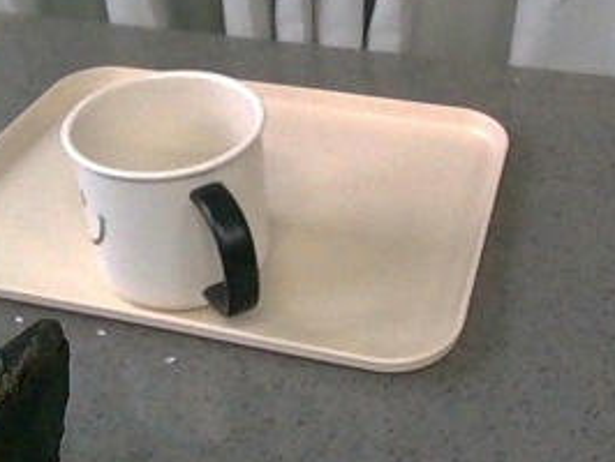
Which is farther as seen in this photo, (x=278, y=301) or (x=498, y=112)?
(x=498, y=112)

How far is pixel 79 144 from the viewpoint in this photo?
1.439 feet

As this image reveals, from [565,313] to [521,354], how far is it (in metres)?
0.04

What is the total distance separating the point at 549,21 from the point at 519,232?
0.19m

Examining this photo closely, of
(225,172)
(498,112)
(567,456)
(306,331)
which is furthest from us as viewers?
(498,112)

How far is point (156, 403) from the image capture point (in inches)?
16.54

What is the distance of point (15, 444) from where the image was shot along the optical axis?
0.293ft

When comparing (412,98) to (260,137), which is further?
(412,98)

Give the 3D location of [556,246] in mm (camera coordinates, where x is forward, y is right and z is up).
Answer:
(491, 134, -8)

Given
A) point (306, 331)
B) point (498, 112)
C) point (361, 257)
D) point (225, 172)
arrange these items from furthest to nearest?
point (498, 112) > point (361, 257) > point (306, 331) > point (225, 172)

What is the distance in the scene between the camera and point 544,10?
23.87 inches

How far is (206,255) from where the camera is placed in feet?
1.40

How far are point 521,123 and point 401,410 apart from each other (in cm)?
26.1

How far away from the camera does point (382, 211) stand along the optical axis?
523 millimetres

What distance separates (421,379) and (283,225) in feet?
0.45

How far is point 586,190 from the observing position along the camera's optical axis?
0.53 meters

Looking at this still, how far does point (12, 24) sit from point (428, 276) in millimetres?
458

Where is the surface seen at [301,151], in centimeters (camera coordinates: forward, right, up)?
(57.7, -0.3, 5.0)

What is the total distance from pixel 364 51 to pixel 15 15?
0.30 m

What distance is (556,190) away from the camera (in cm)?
53.1

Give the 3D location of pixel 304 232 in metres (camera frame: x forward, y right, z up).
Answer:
(0.511, -0.001, 0.000)

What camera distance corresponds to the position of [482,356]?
1.406 feet

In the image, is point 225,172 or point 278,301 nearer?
point 225,172
